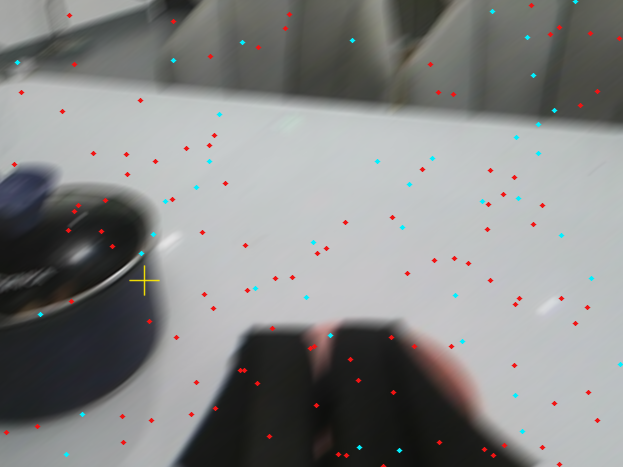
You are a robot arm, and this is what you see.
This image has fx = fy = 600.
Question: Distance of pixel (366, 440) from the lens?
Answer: Close to 8.6 cm.

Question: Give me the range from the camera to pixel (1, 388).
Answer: It's about 38.2 cm away.

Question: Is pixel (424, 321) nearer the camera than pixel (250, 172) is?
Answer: Yes.

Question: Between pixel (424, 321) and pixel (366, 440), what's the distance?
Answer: It's about 40.7 cm.

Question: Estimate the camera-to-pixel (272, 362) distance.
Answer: 10.3 cm or so.

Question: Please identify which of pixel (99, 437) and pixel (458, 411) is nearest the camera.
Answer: pixel (458, 411)

